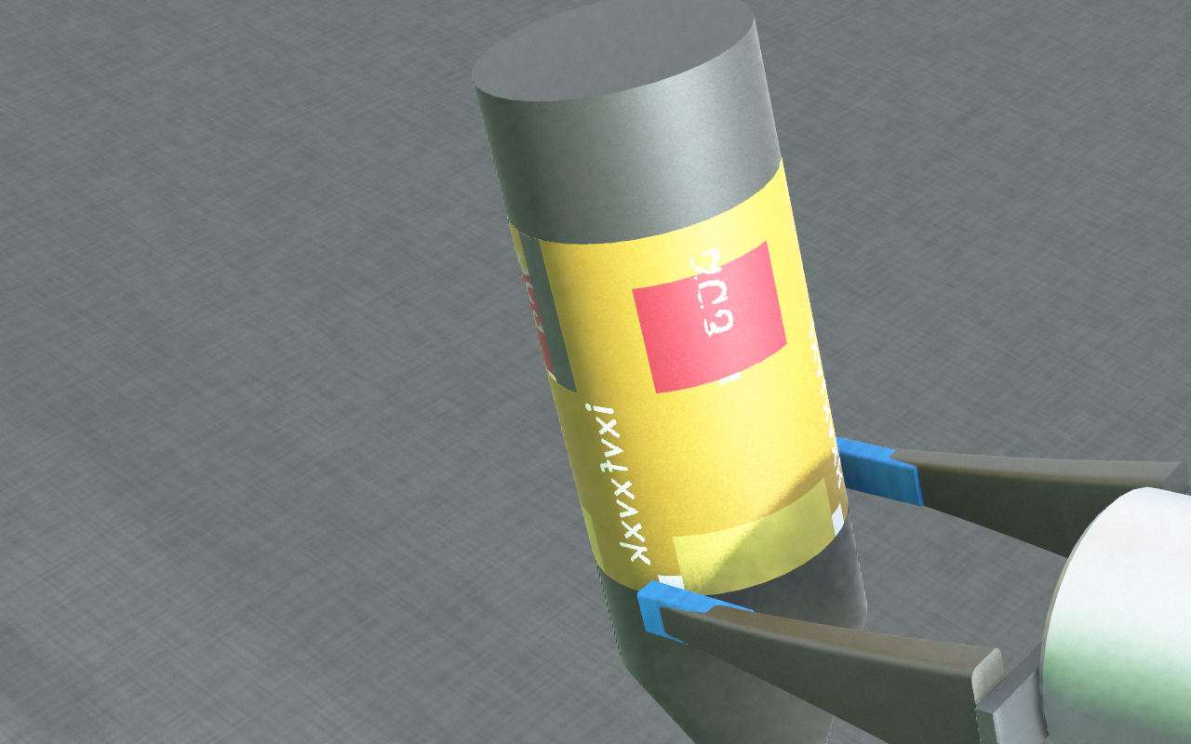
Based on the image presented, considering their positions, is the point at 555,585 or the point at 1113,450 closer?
the point at 555,585

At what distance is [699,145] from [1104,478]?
0.145m

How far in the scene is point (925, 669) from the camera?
541mm

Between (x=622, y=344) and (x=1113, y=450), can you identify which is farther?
(x=1113, y=450)

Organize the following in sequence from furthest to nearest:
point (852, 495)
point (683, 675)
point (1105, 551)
point (852, 495), point (683, 675), point (1105, 551)

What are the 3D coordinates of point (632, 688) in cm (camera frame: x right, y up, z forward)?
(1.8, -15.8, 111.1)

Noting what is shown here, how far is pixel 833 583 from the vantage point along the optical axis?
63.3 centimetres

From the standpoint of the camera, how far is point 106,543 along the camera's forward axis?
1172 mm

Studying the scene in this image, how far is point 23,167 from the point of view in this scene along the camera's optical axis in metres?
1.465

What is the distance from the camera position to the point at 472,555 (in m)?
1.184

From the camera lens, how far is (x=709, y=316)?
22.89 inches

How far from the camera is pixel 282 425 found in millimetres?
1263

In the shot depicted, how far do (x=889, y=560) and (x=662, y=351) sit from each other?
0.644 m

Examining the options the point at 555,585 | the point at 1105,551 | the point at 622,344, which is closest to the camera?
the point at 1105,551

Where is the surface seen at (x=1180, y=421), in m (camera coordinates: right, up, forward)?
(0.348, -0.030, 1.323)

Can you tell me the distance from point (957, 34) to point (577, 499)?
65.2 cm

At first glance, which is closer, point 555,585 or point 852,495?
point 555,585

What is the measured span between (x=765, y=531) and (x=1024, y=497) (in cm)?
7.4

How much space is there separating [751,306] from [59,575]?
2.160 ft

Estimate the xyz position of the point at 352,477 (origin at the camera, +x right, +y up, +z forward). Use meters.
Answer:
(-0.134, -0.058, 1.229)

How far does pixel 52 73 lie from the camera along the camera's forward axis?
156.7cm

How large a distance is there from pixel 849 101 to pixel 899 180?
0.360 feet

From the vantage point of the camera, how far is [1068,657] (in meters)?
0.532
